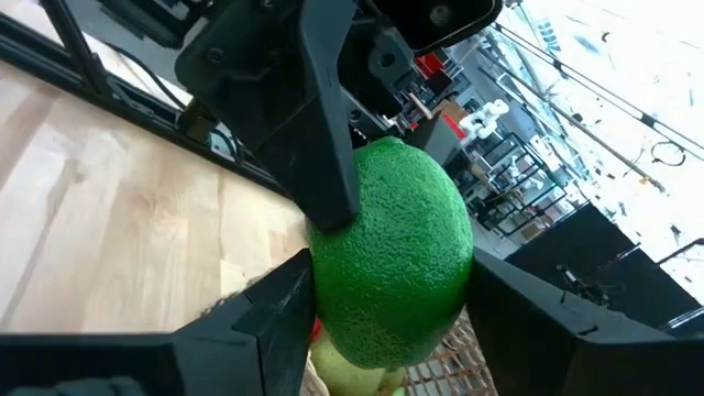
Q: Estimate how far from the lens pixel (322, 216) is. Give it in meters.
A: 0.094 m
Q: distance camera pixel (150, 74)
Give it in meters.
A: 0.630 m
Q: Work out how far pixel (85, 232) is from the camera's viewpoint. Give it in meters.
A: 0.370 m
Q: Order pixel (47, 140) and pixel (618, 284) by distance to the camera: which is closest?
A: pixel (47, 140)
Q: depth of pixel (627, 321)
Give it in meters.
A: 0.061 m
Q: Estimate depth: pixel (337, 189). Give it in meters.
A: 0.093 m
